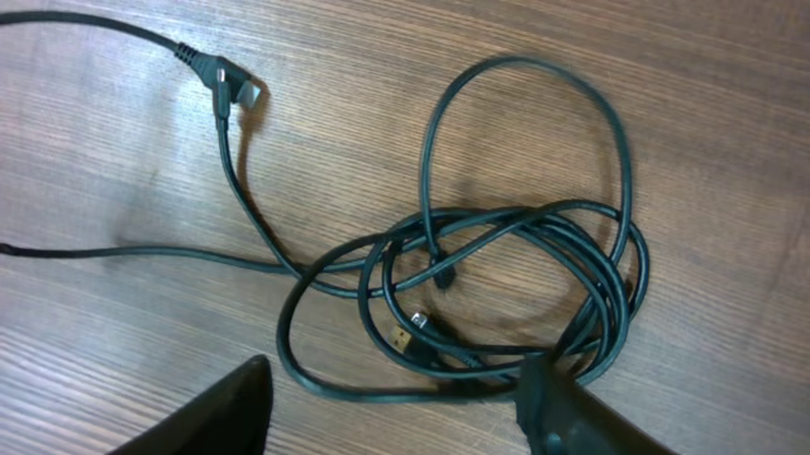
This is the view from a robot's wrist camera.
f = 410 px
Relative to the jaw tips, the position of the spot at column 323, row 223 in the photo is higher.
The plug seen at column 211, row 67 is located 9.0 inches from the end effector's fingertips.
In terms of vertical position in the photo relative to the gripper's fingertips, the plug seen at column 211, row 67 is further up.
